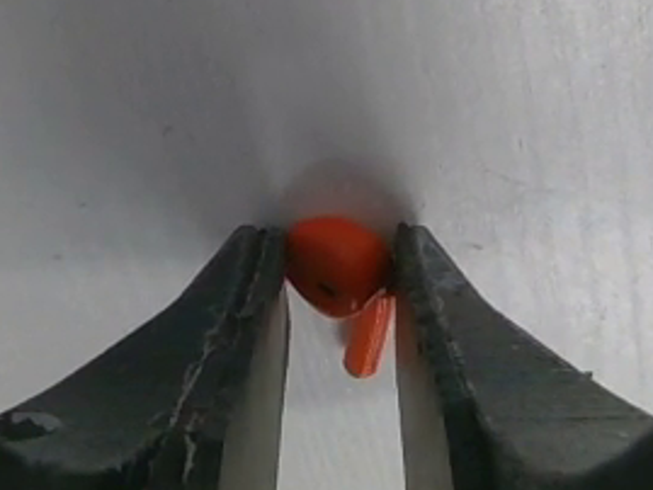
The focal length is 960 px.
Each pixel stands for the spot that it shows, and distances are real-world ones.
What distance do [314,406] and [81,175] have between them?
60mm

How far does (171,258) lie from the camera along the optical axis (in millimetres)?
153

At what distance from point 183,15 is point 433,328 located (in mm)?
57

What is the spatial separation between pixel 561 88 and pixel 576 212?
2.2cm

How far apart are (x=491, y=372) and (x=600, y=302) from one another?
7.7 cm

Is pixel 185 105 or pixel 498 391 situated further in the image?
pixel 185 105

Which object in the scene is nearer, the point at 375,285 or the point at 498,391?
the point at 498,391

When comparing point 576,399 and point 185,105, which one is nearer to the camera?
point 576,399

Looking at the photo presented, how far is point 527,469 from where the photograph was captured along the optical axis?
45 mm

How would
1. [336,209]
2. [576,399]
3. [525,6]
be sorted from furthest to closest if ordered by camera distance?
[336,209], [525,6], [576,399]

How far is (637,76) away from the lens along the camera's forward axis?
132 millimetres

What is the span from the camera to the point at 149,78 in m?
0.133

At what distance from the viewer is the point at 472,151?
0.141 meters

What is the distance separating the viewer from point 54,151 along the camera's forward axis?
14.1 centimetres

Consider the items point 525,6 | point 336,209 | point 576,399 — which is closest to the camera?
point 576,399

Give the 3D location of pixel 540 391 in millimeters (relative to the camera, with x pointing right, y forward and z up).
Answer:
(18, 83, -12)

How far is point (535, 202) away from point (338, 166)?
0.101ft

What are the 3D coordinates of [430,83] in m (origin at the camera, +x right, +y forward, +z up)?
(0.015, 0.133, 0.023)

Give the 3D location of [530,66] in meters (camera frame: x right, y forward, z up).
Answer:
(0.029, 0.132, 0.025)

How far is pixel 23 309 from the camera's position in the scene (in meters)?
0.160

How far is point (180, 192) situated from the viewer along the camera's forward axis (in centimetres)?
14.5

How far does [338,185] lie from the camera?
0.474ft

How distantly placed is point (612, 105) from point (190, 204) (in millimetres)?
65
